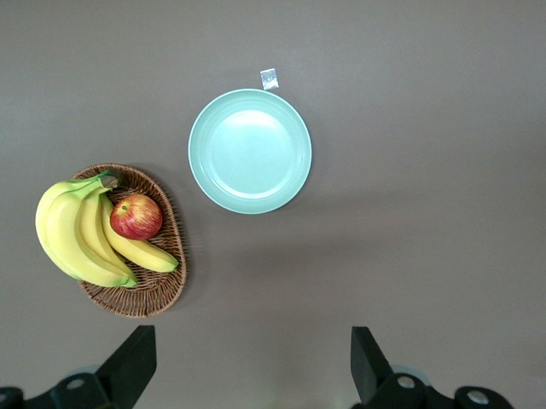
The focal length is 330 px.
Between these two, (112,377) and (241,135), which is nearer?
(112,377)

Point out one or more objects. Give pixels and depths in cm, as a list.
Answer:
- wicker basket (136, 299): 60.2 cm
- mint-green plate (250, 152): 54.5 cm

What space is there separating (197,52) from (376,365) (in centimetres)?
53.0

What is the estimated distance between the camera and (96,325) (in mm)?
639

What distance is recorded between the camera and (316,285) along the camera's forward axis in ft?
1.95

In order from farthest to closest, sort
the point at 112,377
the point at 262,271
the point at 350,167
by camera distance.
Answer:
the point at 262,271, the point at 350,167, the point at 112,377

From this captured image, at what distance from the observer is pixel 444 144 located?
52.9 centimetres

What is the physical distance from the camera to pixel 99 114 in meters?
0.55

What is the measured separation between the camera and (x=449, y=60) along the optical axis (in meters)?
0.50

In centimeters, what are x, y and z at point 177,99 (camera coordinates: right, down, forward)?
(-16.1, -17.8, 53.9)

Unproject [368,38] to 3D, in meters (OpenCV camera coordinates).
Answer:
(0.141, -0.260, 0.502)

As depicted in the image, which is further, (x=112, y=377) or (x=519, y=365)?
(x=519, y=365)

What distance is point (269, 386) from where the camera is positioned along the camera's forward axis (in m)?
0.65

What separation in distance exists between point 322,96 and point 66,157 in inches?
17.69

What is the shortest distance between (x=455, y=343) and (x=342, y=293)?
230 millimetres

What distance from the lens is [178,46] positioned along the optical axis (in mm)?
521

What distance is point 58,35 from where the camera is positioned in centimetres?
52.8

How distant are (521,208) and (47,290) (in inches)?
34.11
